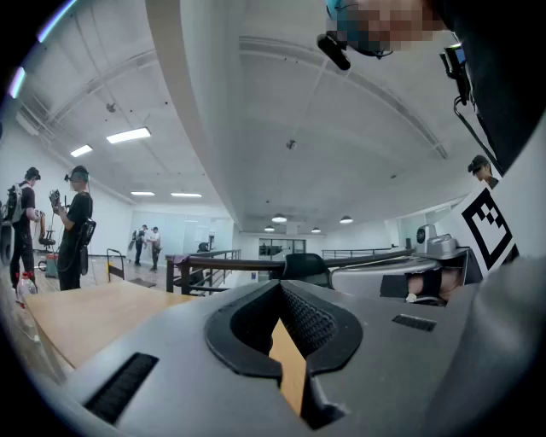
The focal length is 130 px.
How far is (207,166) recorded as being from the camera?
156.8 cm

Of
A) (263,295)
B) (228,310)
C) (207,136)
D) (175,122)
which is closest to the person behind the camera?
(228,310)

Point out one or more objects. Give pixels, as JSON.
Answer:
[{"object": "tabletop", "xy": [77, 321]}]

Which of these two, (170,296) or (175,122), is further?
(175,122)

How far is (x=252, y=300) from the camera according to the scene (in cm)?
7.2

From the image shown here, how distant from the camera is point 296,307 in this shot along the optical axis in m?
0.08

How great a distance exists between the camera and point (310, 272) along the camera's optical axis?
772 mm

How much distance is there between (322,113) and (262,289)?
2.19 metres

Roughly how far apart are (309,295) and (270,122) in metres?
2.29

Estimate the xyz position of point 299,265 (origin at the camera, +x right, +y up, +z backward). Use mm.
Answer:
(155, -303, -779)

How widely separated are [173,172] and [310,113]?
398.8 centimetres

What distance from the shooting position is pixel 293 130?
183.6cm

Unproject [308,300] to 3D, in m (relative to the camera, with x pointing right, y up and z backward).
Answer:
(0.021, -0.052, -0.071)

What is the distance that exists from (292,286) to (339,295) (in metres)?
0.04

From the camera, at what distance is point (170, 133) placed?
78.75 inches

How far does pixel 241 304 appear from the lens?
2.64 inches

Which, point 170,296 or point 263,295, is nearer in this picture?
point 263,295

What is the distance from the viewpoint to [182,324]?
0.141ft
